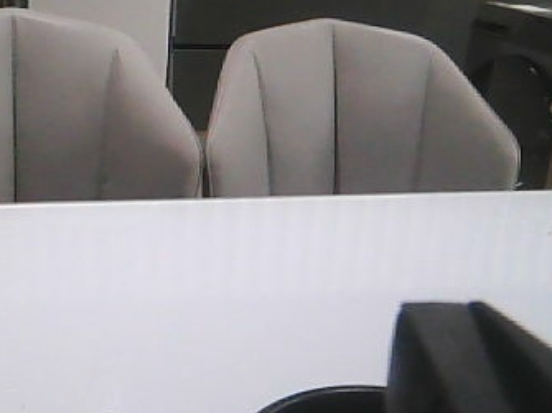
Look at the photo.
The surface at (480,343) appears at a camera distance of 10.3 cm.
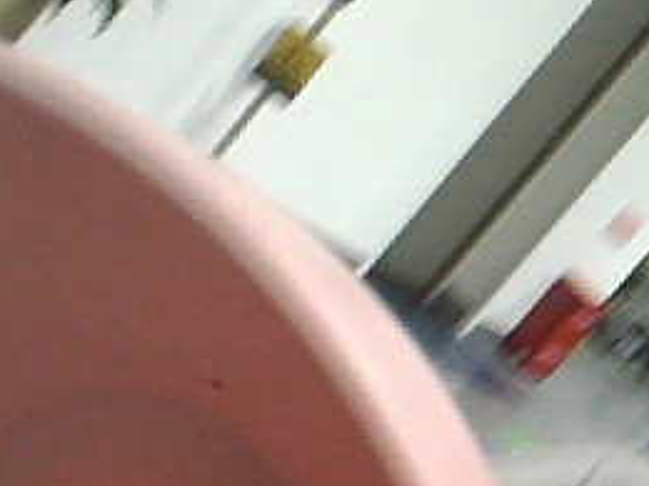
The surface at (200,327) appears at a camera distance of 13.9 cm.
